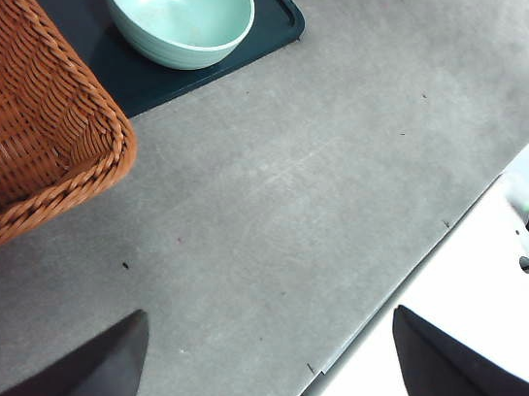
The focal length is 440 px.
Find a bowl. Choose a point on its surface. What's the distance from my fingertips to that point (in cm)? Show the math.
Where the fingertips would meet: at (275, 320), depth ≈ 12.3 cm
Bowl: at (185, 24), depth ≈ 40.8 cm
Ahead = object depth − fingertip depth = 40.8 − 12.3 = 28.5 cm
Right of the fingertips ≈ -8.1 cm
Down from the fingertips ≈ -20.4 cm
Straight-line distance = √(ahead² + right² + down²) = √(28.5² + (-8.1)² + (-20.4)²) = 36.0 cm
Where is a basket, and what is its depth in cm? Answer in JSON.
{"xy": [61, 141], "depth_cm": 30.4}
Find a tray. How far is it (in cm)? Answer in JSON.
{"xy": [139, 82], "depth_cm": 36.4}
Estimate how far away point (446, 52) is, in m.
0.569
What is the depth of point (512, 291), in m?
0.458
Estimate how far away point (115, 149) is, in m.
0.272
